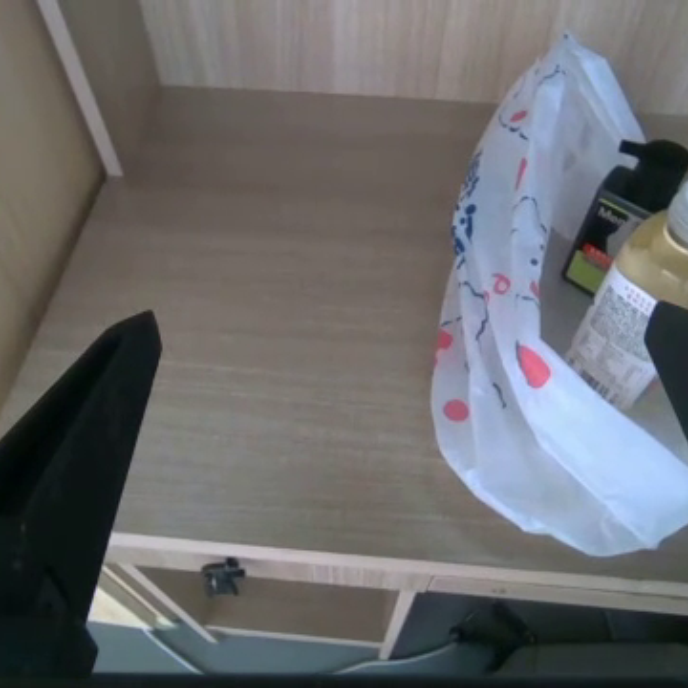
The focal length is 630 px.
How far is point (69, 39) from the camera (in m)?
0.47
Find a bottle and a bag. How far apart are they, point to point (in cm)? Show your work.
Bottle: pixel (637, 190), depth ≈ 42.2 cm
Bag: pixel (564, 467), depth ≈ 38.7 cm
Difference across the image ≈ 19.2 cm
Depth difference = 42.2 − 38.7 = 3.5 cm
Total distance = √(difference across the image² + depth difference²) = √(19.2² + 3.5²) = 19.5 cm
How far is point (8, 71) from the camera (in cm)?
44.2
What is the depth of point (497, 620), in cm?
102.0
